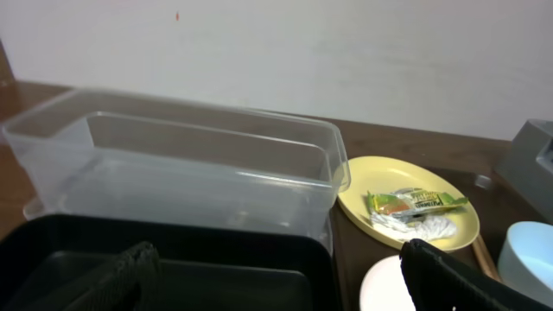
> To fix the centring error on the glossy light blue bowl seen at column 524, row 264, should the camera be rotated left or right? Format: JSON
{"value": "right"}
> Would pulling the yellow plate seen at column 383, row 175 to the right bring it closer to the centre of the photo? Format: JSON
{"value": "no"}
